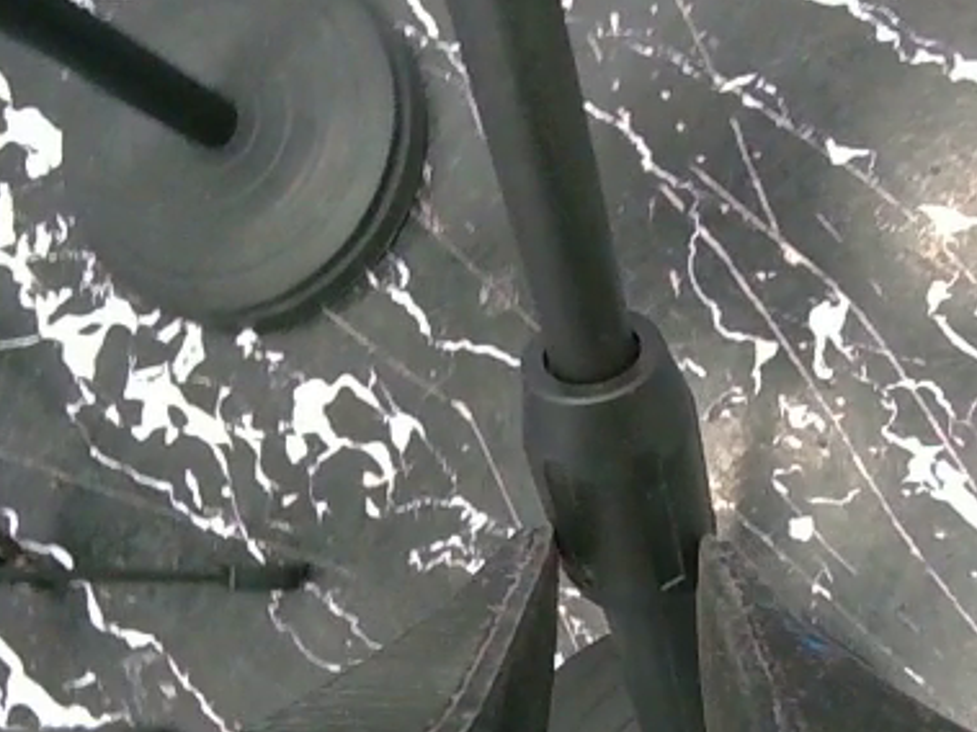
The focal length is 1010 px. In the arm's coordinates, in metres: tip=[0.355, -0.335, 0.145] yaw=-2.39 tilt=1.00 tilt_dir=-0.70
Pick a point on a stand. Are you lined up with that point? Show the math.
Stand: at (241, 222)
Spot straight below the gripper: (625, 559)
Offset right in the image ≈ -0.135 m
Offset up in the image ≈ 0.094 m
Image right, in the arm's axes = (cos(yaw), sin(yaw)) = (cos(-2.39), sin(-2.39)) = (-0.731, -0.683)
Image up, in the arm's axes = (-sin(yaw), cos(yaw)) = (0.683, -0.731)
Move = offset right × image right + offset up × image up = -0.135 × (-0.731, -0.683) + 0.094 × (0.683, -0.731) = (0.163, 0.023) m
Target = tip + move = (0.355, -0.335) + (0.163, 0.023) = (0.518, -0.312) m
Distance to move = √(0.163² + 0.023²) = 0.165 m
Lined up (within 0.02 m)? 0.165 ≥ 0.02, so no
